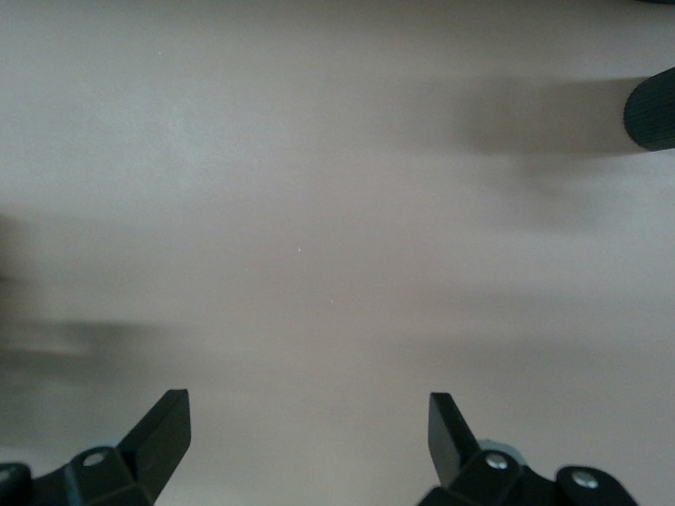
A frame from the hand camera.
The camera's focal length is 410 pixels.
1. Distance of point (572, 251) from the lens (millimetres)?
555 millimetres
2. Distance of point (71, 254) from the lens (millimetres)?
577 millimetres
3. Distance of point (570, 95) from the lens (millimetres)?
530 millimetres
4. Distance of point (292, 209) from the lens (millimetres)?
559 millimetres
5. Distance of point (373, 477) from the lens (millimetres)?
607 millimetres
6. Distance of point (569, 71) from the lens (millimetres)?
526 millimetres
